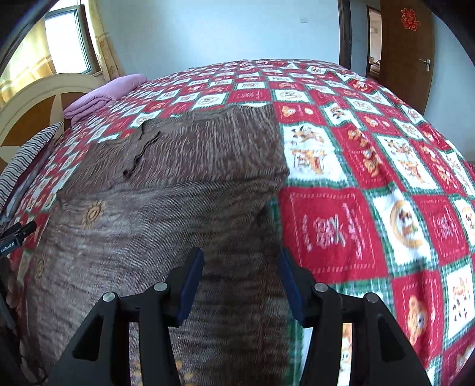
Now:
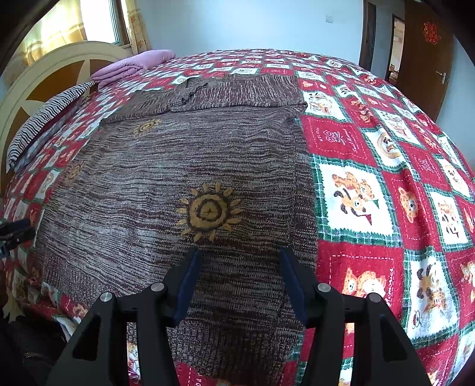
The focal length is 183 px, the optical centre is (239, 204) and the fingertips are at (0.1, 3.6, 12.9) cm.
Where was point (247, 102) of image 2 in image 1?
[201, 175]
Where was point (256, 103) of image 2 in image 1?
[214, 175]
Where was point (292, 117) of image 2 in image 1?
[265, 205]
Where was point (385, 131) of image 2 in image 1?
[399, 189]
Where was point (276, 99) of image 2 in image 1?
[244, 160]
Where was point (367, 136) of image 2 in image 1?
[376, 207]
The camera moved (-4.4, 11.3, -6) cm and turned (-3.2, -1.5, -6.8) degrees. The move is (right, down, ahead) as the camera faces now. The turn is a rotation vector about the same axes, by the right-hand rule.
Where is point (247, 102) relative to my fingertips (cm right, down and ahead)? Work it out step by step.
Same point in image 1: (201, 175)
Lens distortion: too large to triangulate
Depth ≈ 25.3 cm
Right of the camera ≈ 1.3 cm
Down from the camera ≈ -15.8 cm
Offset = (right, down, depth) − fingertips = (1.3, -15.8, 25.3) − (0.1, 3.6, 12.9) = (1.2, -19.4, 12.4) cm
Would closing now pinch that exact spot? no
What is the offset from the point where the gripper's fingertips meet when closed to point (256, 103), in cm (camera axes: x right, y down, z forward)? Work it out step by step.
Same point in image 1: (214, 175)
Lens distortion: too large to triangulate
Depth ≈ 25.0 cm
Right of the camera ≈ 2.6 cm
Down from the camera ≈ -15.6 cm
Offset = (right, down, depth) − fingertips = (2.6, -15.6, 25.0) − (0.1, 3.6, 12.9) = (2.5, -19.2, 12.1) cm
Would closing now pinch that exact spot? no
